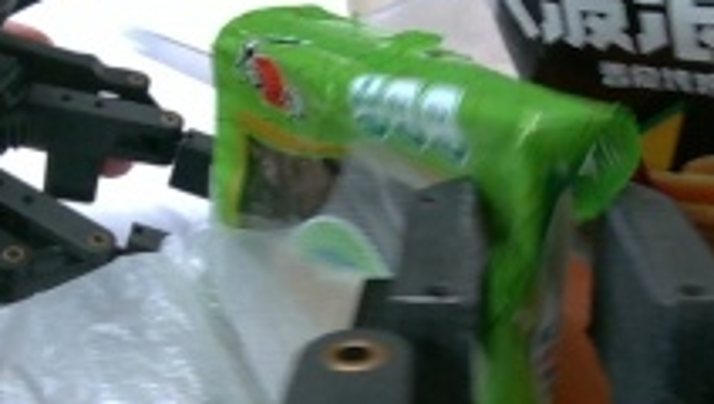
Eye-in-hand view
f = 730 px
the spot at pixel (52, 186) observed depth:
28.3 centimetres
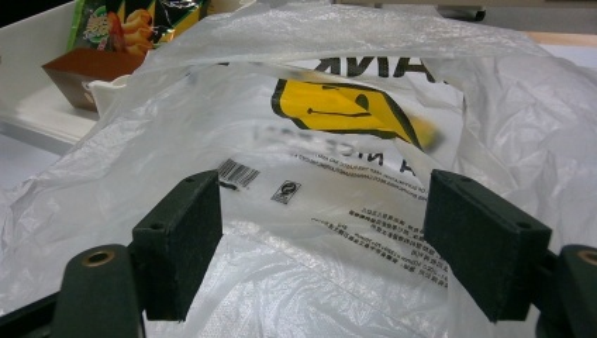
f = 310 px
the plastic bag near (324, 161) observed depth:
24.6 centimetres
